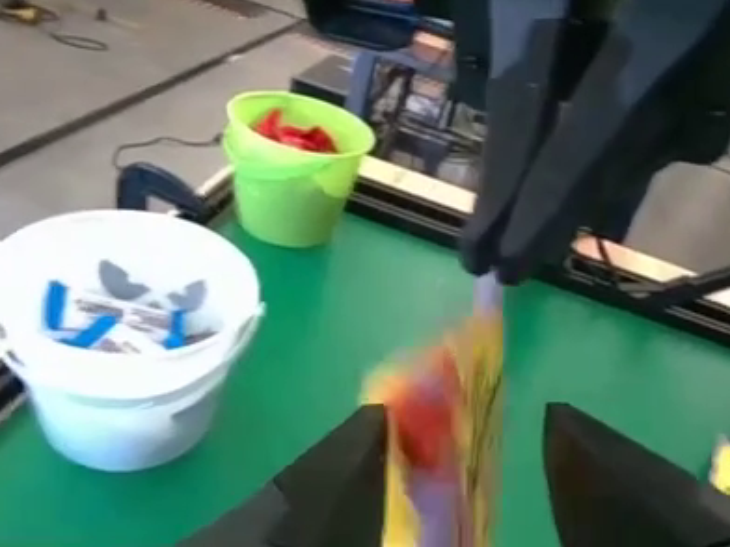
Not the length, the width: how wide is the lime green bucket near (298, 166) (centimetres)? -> 12.8 centimetres
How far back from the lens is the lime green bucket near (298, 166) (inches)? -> 22.3 inches
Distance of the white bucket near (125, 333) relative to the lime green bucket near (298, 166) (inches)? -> 9.7 inches
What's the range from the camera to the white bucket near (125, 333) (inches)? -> 15.5 inches
